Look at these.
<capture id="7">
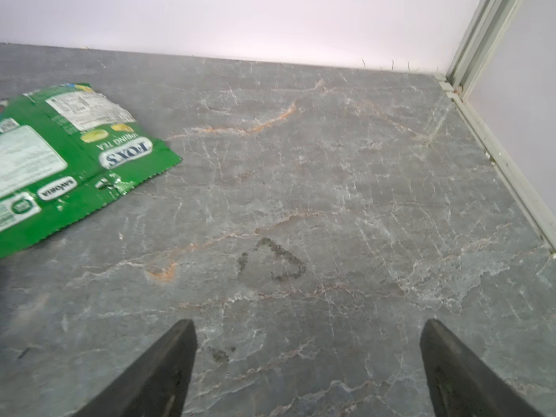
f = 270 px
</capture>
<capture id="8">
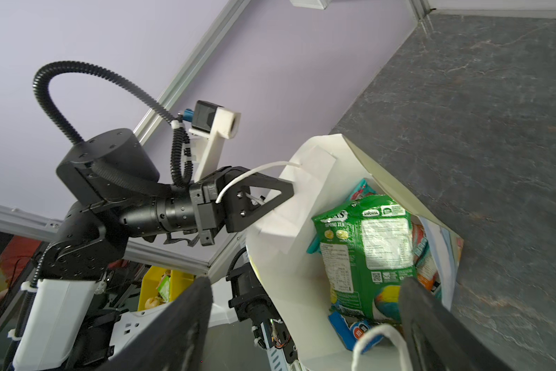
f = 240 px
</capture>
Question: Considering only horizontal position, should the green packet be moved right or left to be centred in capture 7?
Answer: right

